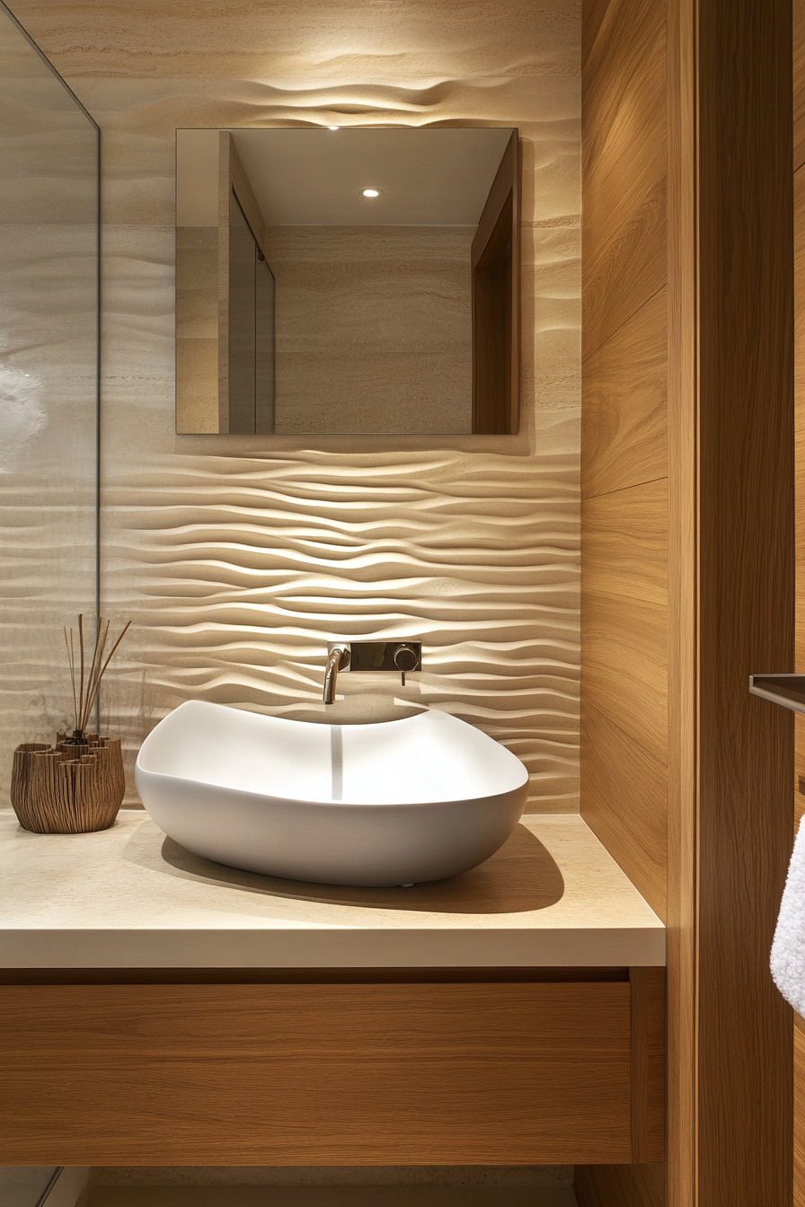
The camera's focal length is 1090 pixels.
The span of the faucet wall plate along its longest direction is 13 centimetres.
Taking its longest dimension, the reed diffuser measures about 29 centimetres.
In reality, the reed diffuser is 14 centimetres wide.
Measured point to point, the diffuser reed stick located at 88,671 and the reed diffuser located at 74,757 are 15 centimetres apart.
